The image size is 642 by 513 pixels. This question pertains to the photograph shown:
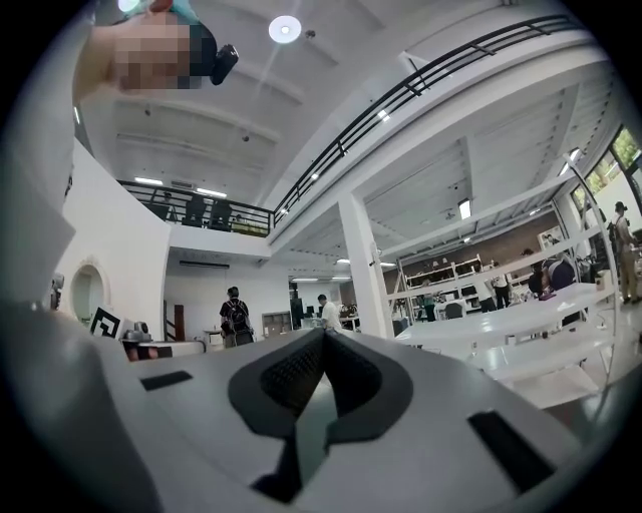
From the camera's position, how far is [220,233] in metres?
2.864

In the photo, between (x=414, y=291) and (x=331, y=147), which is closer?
(x=414, y=291)

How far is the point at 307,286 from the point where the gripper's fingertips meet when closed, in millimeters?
6325

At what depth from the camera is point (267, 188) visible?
181.29 inches

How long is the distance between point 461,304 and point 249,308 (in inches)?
229.03

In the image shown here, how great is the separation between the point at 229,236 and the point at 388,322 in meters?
3.315

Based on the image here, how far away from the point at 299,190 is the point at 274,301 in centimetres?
330.6

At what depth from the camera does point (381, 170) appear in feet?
4.512

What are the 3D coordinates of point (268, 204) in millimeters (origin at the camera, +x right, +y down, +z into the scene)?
(-2186, -1959, 5582)

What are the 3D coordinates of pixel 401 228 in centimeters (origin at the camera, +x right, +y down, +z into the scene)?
(188.6, -62.8, 342.2)

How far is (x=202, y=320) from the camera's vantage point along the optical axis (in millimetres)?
3056

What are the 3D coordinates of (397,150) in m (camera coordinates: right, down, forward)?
(0.714, -1.011, 1.216)

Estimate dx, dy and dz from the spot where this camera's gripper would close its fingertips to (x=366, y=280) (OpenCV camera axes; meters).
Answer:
(0.412, 0.189, 1.296)

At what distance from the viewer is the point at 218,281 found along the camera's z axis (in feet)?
11.887

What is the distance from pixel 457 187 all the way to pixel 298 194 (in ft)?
9.990

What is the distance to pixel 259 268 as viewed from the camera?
14.698 ft

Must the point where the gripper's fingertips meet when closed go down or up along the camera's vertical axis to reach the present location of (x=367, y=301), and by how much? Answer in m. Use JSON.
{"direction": "down", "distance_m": 0.385}

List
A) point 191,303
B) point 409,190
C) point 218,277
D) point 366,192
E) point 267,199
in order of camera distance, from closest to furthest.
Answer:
point 366,192
point 409,190
point 191,303
point 218,277
point 267,199

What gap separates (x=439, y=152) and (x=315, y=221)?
76.25 inches

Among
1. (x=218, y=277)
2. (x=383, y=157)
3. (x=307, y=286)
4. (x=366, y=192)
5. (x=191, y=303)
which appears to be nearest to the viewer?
(x=383, y=157)

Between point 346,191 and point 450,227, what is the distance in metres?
1.168

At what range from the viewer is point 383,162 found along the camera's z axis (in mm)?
1338

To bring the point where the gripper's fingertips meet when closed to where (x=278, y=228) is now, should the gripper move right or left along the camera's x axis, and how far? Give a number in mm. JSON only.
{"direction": "left", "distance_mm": 921}

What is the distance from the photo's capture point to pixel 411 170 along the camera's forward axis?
1694mm

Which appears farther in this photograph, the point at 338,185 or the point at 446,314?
the point at 446,314

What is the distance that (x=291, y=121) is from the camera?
2988 millimetres

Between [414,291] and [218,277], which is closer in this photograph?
[414,291]
